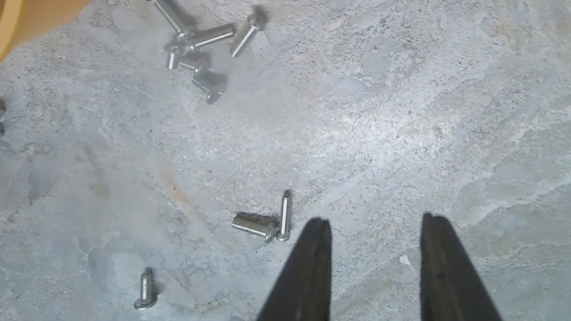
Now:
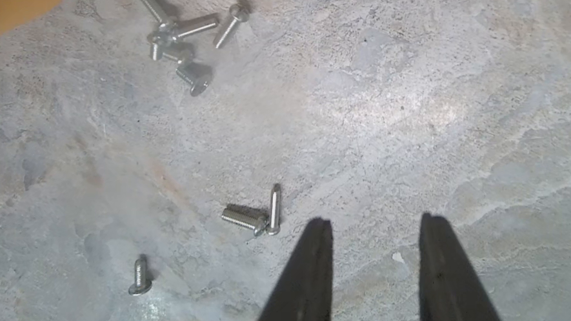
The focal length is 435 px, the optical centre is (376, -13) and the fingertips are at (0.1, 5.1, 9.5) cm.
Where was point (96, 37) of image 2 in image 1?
[112, 47]
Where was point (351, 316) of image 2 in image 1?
out of view
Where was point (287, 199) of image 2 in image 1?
[297, 205]
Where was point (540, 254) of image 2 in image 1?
[540, 251]
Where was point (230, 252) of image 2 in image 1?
[239, 261]
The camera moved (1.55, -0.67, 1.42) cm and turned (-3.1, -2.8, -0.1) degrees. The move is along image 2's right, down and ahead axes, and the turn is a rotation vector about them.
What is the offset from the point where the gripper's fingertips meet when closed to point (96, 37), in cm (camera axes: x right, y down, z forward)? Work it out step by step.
Match in image 1: (112, 47)
Lens distortion: small
Corrected for the turn = (112, 47) rotated by (3.1, 2.8, 0.1) degrees = (142, 21)
Shift in x = 142 - 96 = 46 px
Pixels from centre = 142 - 376 = -234 px
Depth = (focal length × move right - pixels from centre × move ahead) / shift = (435 × 1.55 - (-234) × 1.42) / 46 = (674.25 - (-332.28)) / 46 = 1006.53 / 46 = 21.9 cm
Right of the camera ≈ -14.0 cm
Down from the camera ≈ 2.3 cm
From the fingertips = (right, down, depth) - fingertips = (-14.0, 2.3, 21.9) - (0.1, 5.1, 9.5) = (-14.1, -2.8, 12.4) cm
Between the fingers? no
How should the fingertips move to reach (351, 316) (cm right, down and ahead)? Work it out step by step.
Match in image 1: out of view, so can't triangulate
Depth by eye ≈ 24.0 cm
Right of the camera ≈ -1.3 cm
Down from the camera ≈ 16.9 cm
From the fingertips = (right, down, depth) - fingertips = (-1.3, 16.9, 24.0) - (0.1, 5.1, 9.5) = (-1.4, 11.8, 14.5) cm
Between the fingers? no
